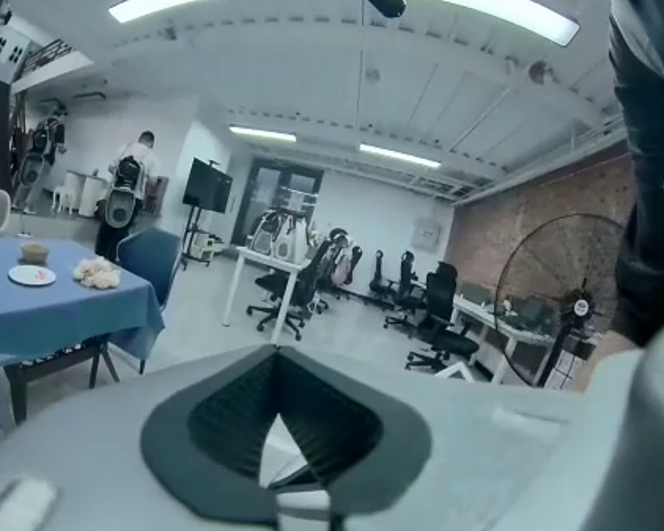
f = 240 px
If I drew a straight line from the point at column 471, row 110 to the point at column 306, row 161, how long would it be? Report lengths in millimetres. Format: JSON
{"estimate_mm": 3162}

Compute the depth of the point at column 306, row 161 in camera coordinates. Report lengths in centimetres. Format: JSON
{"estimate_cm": 455.8}

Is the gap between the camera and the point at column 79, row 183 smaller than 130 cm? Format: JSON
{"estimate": false}

